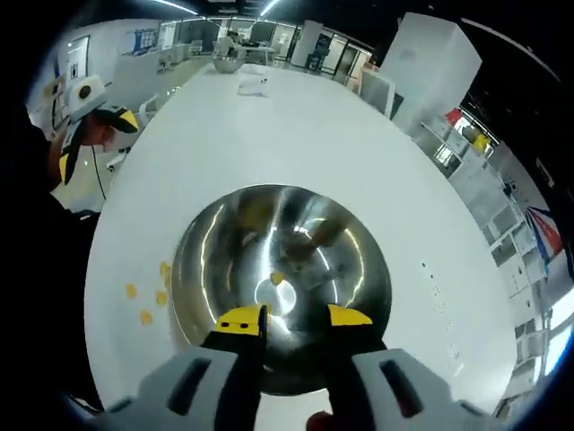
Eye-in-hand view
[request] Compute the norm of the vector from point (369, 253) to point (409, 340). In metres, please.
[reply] Looks like 0.190 metres.
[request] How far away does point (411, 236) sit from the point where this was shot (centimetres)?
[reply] Point (411, 236) sits about 35.6 centimetres away.
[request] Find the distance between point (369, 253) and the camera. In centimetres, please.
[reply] Looks like 18.2 centimetres.
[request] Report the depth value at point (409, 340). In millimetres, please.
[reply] Approximately 211 millimetres.
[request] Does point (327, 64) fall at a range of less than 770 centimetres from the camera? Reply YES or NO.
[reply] YES.
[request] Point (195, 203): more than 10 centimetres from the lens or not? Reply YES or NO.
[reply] YES.
